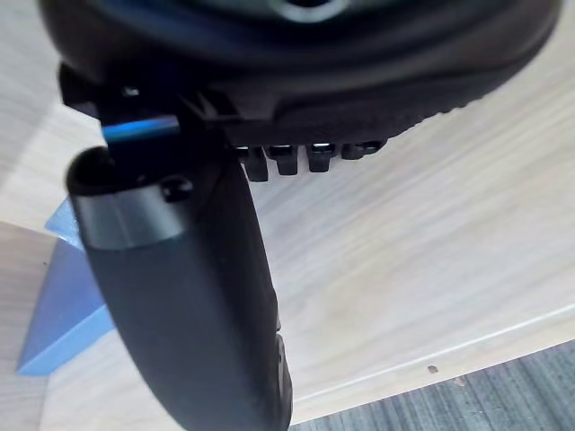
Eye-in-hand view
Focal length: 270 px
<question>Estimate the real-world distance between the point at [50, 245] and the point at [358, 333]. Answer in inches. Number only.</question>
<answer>20.3</answer>
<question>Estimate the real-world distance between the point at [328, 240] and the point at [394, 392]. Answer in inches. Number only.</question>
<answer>3.6</answer>
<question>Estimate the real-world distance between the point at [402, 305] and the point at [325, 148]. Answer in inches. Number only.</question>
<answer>3.7</answer>
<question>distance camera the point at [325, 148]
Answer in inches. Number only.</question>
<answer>4.3</answer>
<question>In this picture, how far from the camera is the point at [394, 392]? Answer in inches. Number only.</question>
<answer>5.1</answer>
